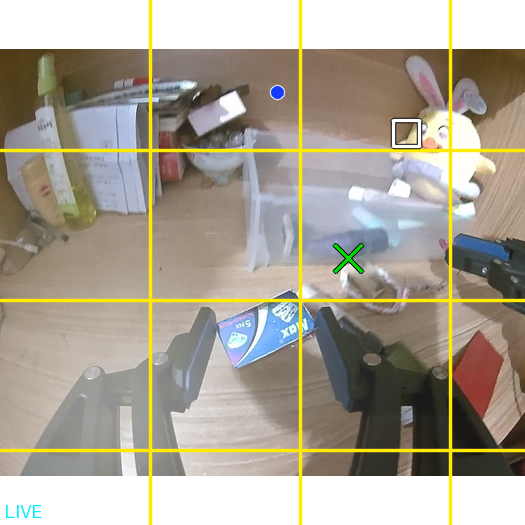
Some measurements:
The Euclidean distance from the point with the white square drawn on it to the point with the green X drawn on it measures 0.36m.
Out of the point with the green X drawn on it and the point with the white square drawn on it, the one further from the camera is the point with the white square drawn on it.
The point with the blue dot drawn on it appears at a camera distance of 0.31m.
